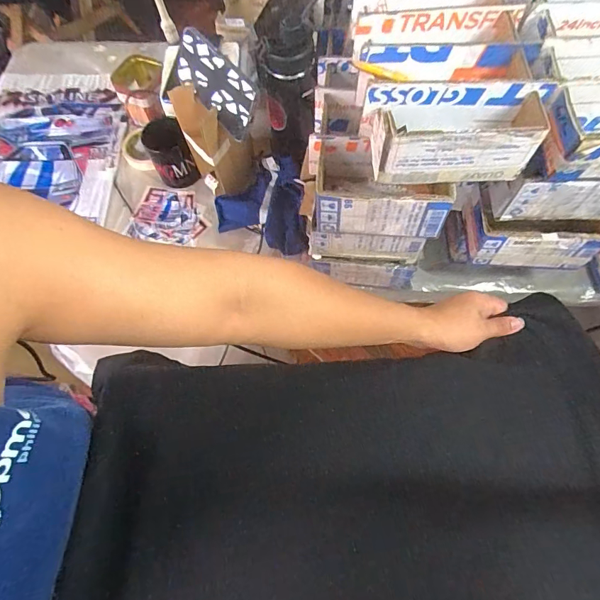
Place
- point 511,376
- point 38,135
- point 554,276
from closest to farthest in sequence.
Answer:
point 511,376 → point 554,276 → point 38,135

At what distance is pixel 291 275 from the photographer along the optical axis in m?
0.383

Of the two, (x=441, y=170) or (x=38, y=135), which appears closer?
(x=441, y=170)

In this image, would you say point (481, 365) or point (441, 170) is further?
point (481, 365)

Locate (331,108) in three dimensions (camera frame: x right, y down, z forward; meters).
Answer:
(0.043, -0.262, 0.542)

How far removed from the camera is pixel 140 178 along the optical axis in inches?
31.34

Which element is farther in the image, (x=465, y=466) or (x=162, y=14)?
(x=162, y=14)

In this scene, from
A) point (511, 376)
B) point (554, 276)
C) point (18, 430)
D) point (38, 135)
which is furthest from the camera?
point (38, 135)

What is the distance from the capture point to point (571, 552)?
0.407 meters

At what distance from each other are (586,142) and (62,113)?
972 millimetres

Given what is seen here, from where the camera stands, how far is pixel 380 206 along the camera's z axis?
0.461 m

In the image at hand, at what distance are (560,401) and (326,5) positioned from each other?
63.7cm

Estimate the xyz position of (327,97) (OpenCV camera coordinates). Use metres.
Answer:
(0.036, -0.268, 0.525)

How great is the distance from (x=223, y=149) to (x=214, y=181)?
0.309 ft

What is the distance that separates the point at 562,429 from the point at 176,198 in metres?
0.704

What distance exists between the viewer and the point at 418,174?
0.436m

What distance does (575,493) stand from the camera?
425 millimetres

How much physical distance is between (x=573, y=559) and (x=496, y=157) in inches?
16.12

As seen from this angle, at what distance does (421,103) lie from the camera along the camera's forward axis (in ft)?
1.378

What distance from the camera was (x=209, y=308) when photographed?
33.8 cm

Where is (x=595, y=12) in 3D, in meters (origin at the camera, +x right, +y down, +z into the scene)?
(0.339, -0.330, 0.454)

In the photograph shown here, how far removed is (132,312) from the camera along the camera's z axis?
0.929 feet

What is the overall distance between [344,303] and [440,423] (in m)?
0.191
